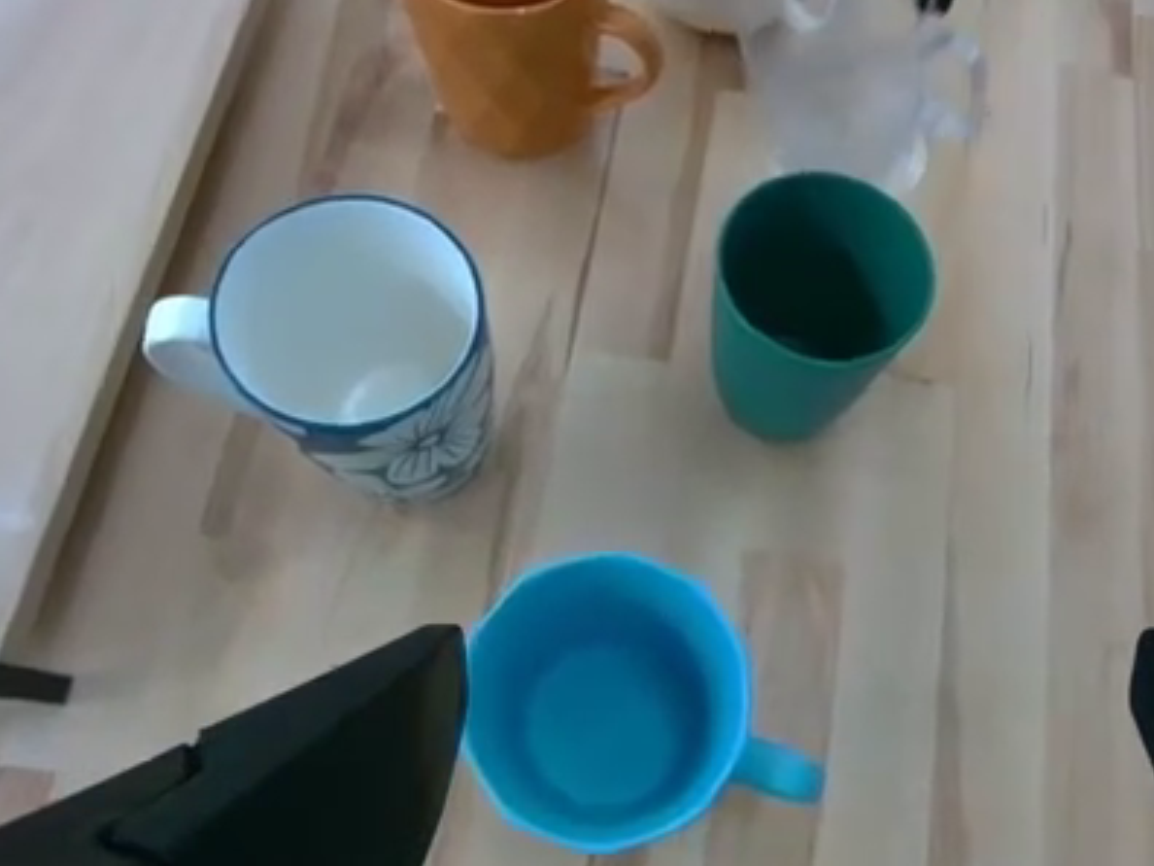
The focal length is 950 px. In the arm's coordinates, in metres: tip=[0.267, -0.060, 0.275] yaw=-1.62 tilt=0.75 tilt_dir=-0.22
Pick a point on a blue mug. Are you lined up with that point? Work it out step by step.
Blue mug: at (610, 742)
Going straight down, the gripper lands at: (654, 805)
Offset right in the image ≈ -0.012 m
Offset up in the image ≈ 0.028 m
Image right, in the arm's axes = (cos(yaw), sin(yaw)) = (cos(-1.62), sin(-1.62)) = (-0.049, -0.999)
Image up, in the arm's axes = (-sin(yaw), cos(yaw)) = (0.999, -0.049)
Move = offset right · image right + offset up · image up = -0.012 · (-0.049, -0.999) + 0.028 · (0.999, -0.049) = (0.029, 0.011) m
Goal = tip + move = (0.267, -0.060) + (0.029, 0.011) = (0.296, -0.049) m
Length of the move = √(0.029² + 0.011²) = 0.031 m
Lined up (within 0.02 m)? 0.031 ≥ 0.02, so no
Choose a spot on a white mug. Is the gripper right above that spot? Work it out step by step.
White mug: at (333, 342)
Going straight down, the gripper lands at: (654, 805)
Offset right in the image ≈ -0.113 m
Offset up in the image ≈ 0.145 m
Image right, in the arm's axes = (cos(yaw), sin(yaw)) = (cos(-1.62), sin(-1.62)) = (-0.049, -0.999)
Image up, in the arm's axes = (-sin(yaw), cos(yaw)) = (0.999, -0.049)
Move = offset right · image right + offset up · image up = -0.113 · (-0.049, -0.999) + 0.145 · (0.999, -0.049) = (0.150, 0.106) m
Goal = tip + move = (0.267, -0.060) + (0.150, 0.106) = (0.417, 0.046) m
Length of the move = √(0.150² + 0.106²) = 0.184 m
Lined up (within 0.02 m)? 0.184 ≥ 0.02, so no
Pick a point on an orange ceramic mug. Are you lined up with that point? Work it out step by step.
Orange ceramic mug: at (514, 24)
Going straight down, the gripper lands at: (654, 805)
Offset right in the image ≈ -0.064 m
Offset up in the image ≈ 0.282 m
Image right, in the arm's axes = (cos(yaw), sin(yaw)) = (cos(-1.62), sin(-1.62)) = (-0.049, -0.999)
Image up, in the arm's axes = (-sin(yaw), cos(yaw)) = (0.999, -0.049)
Move = offset right · image right + offset up · image up = -0.064 · (-0.049, -0.999) + 0.282 · (0.999, -0.049) = (0.285, 0.050) m
Goal = tip + move = (0.267, -0.060) + (0.285, 0.050) = (0.552, -0.010) m
Length of the move = √(0.285² + 0.050²) = 0.289 m
Lined up (within 0.02 m)? 0.289 ≥ 0.02, so no
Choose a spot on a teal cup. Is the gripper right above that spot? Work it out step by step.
Teal cup: at (823, 255)
Going straight down, the gripper lands at: (654, 805)
Offset right in the image ≈ 0.062 m
Offset up in the image ≈ 0.208 m
Image right, in the arm's axes = (cos(yaw), sin(yaw)) = (cos(-1.62), sin(-1.62)) = (-0.049, -0.999)
Image up, in the arm's axes = (-sin(yaw), cos(yaw)) = (0.999, -0.049)
Move = offset right · image right + offset up · image up = 0.062 · (-0.049, -0.999) + 0.208 · (0.999, -0.049) = (0.205, -0.072) m
Goal = tip + move = (0.267, -0.060) + (0.205, -0.072) = (0.472, -0.132) m
Length of the move = √(0.205² + (-0.072)²) = 0.217 m
Lined up (within 0.02 m)? 0.217 ≥ 0.02, so no
